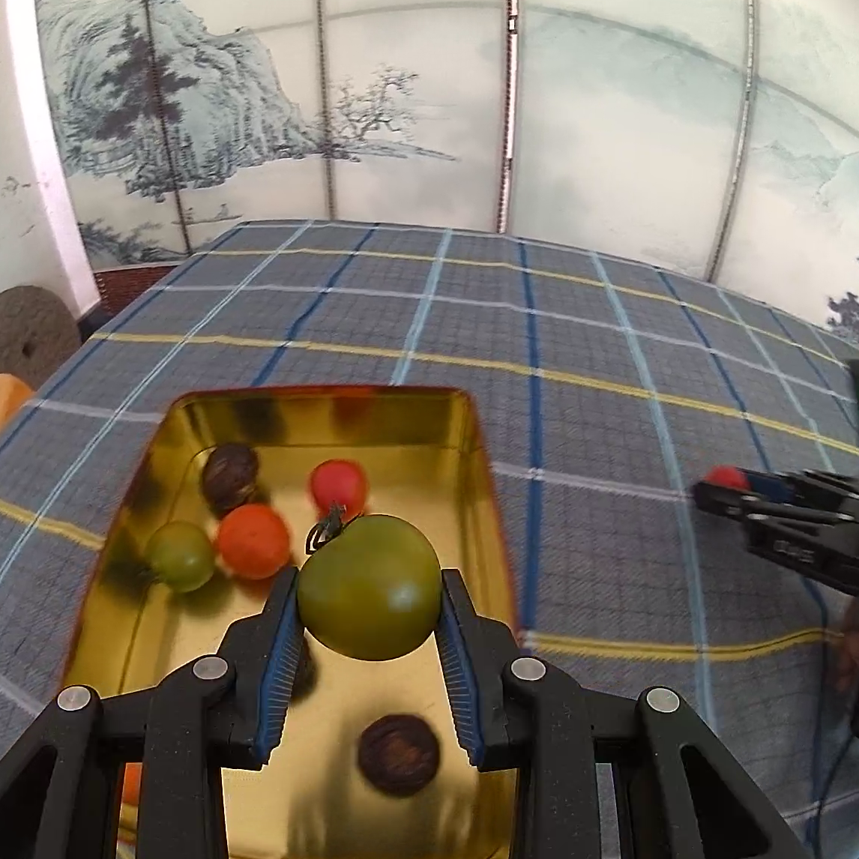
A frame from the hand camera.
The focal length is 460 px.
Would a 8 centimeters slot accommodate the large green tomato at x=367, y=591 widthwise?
yes
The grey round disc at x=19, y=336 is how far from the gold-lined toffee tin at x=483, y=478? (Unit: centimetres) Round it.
160 centimeters
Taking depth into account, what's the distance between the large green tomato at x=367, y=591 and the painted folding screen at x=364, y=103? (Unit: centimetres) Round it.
113 centimeters
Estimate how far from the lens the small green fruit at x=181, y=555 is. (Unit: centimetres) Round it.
21 centimeters
